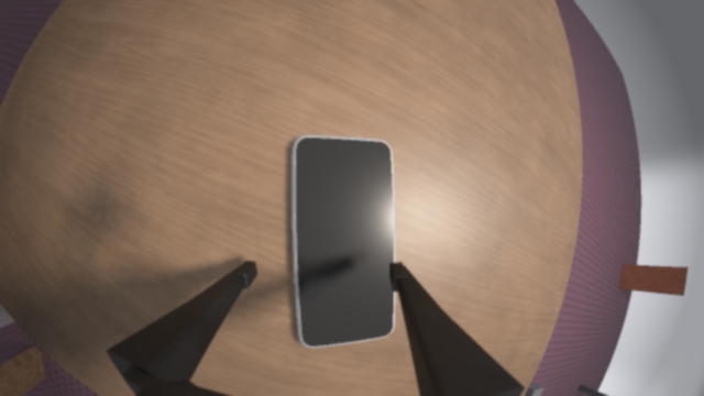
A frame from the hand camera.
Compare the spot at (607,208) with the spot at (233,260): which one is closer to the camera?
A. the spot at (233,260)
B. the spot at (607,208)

A.

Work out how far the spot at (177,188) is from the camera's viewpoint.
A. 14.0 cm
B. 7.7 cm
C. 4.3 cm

A.

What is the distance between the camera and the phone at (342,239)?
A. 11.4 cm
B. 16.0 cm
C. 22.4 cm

B.

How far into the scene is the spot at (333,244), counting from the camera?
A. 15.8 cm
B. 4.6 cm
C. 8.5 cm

A.

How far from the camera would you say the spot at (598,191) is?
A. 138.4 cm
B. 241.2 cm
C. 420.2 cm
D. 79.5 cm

A.

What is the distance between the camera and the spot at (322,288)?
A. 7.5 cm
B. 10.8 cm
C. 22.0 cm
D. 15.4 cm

D.

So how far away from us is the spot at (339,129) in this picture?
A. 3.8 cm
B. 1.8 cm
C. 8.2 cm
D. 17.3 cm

D.

